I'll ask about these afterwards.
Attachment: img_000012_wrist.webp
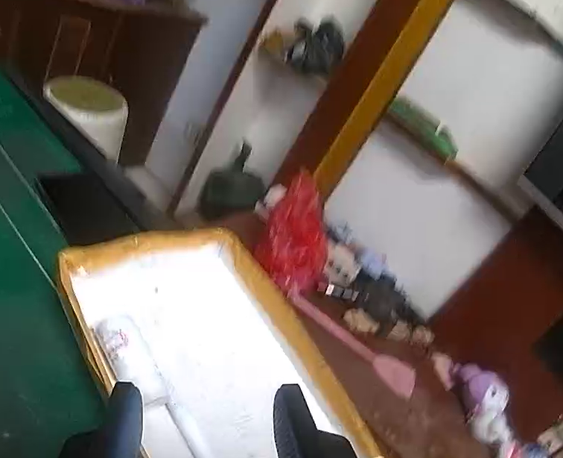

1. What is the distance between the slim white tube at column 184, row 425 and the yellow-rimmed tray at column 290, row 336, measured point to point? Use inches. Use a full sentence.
From the slim white tube at column 184, row 425 to the yellow-rimmed tray at column 290, row 336 it is 5.1 inches.
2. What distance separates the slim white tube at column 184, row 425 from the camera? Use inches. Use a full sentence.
In camera coordinates, the slim white tube at column 184, row 425 has a depth of 11.9 inches.
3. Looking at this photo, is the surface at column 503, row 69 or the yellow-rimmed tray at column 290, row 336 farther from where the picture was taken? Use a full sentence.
Comparing the surface at column 503, row 69 with the yellow-rimmed tray at column 290, row 336, the object at greater depth is the surface at column 503, row 69.
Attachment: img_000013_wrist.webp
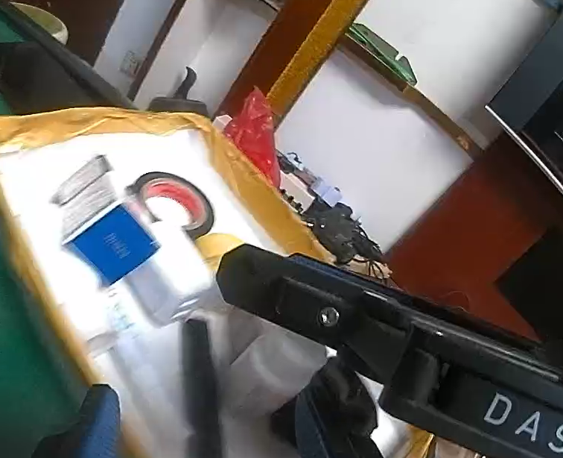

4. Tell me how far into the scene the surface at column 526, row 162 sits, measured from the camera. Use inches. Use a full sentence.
The surface at column 526, row 162 appears at a camera distance of 40.5 inches.
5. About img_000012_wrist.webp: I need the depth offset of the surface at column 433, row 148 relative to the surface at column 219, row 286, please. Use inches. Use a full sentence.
From the viewpoint, the surface at column 433, row 148 is farther than the surface at column 219, row 286 by approximately 29.1 inches.
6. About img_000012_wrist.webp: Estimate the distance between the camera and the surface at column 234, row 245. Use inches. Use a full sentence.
Seen from the camera, the surface at column 234, row 245 lies at a depth of 17.3 inches.
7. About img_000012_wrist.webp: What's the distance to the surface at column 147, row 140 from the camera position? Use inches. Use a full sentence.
The z-distance from the camera to the surface at column 147, row 140 is 66.7 inches.
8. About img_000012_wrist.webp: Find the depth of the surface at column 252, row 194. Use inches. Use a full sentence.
Seen from the camera, the surface at column 252, row 194 lies at a depth of 54.5 inches.
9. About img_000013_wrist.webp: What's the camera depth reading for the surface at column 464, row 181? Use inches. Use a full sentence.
The camera sees the surface at column 464, row 181 at a depth of 44.3 inches.
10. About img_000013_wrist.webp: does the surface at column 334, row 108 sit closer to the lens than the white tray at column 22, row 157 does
No
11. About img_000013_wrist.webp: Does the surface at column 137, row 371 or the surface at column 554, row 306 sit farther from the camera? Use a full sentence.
Comparing the surface at column 554, row 306 and the surface at column 137, row 371, the more distant object is the surface at column 554, row 306.
